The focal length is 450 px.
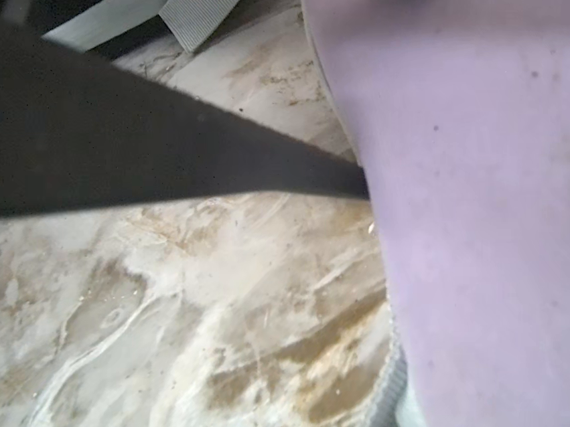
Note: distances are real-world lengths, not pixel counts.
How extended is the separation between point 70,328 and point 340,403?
0.115m

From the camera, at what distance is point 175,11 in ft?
0.707

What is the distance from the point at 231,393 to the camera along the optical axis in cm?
13.7

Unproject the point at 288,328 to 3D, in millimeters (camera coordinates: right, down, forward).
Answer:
(2, 31, 136)

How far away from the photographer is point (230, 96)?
8.03 inches

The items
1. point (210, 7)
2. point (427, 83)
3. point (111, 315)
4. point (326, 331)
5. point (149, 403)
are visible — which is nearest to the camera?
point (427, 83)

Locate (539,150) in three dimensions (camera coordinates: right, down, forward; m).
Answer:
(0.053, -0.012, 0.085)

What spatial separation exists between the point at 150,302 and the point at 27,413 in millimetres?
53

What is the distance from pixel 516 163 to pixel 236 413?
0.098m

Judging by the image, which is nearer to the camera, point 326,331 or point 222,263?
point 326,331

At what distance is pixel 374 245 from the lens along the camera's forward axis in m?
0.130

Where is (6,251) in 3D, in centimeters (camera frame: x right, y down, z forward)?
(-11.8, 1.6, 23.8)

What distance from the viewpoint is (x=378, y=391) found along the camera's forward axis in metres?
0.105

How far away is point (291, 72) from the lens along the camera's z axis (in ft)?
0.622

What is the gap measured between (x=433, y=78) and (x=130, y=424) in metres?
0.130

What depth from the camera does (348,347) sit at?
4.78 inches

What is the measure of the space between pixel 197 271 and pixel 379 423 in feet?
0.279

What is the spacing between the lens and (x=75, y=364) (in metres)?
0.179

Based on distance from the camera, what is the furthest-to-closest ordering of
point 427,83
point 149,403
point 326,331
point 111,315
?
point 111,315 → point 149,403 → point 326,331 → point 427,83

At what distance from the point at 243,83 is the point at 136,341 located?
0.103 m

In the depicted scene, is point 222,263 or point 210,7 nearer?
point 222,263

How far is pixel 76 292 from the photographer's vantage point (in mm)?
198
